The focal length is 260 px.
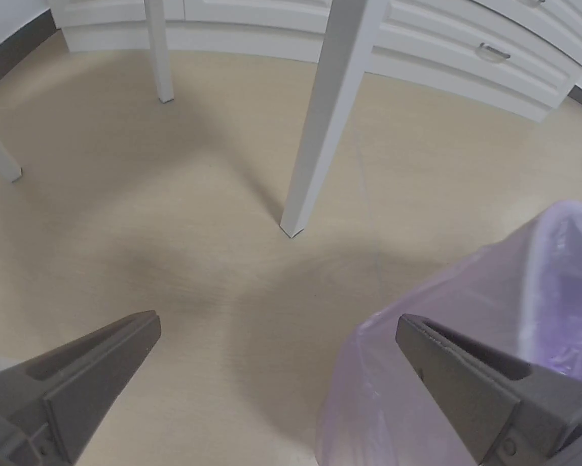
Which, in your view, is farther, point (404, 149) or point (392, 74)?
point (392, 74)

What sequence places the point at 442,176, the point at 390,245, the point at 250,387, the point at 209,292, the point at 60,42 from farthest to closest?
the point at 60,42, the point at 442,176, the point at 390,245, the point at 209,292, the point at 250,387

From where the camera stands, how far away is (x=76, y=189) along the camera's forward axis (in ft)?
1.098

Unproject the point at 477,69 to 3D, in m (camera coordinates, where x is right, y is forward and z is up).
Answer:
(0.530, 0.550, 0.426)

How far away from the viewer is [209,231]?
34.5cm

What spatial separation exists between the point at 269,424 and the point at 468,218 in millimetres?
442

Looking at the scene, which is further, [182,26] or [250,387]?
[182,26]

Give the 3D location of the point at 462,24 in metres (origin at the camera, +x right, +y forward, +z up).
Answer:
(0.429, 0.446, 0.480)

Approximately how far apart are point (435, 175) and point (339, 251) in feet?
0.885

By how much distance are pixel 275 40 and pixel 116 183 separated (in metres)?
0.496

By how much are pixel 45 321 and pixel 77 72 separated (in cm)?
60.2

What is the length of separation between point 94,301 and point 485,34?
0.957 m

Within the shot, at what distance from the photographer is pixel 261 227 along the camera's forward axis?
0.360 metres

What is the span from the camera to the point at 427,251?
385 mm

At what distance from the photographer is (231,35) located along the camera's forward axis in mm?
518

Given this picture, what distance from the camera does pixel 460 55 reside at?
0.521 meters

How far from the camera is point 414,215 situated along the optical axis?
0.411 m

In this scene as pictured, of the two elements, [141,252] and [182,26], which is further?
[182,26]

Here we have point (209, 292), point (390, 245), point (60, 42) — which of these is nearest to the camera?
point (209, 292)

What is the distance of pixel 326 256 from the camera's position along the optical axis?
35.6 cm

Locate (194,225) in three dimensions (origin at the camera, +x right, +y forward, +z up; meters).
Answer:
(-0.131, 0.346, 0.008)

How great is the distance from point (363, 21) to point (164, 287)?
12.96 inches

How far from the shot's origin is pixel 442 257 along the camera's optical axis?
1.257 ft
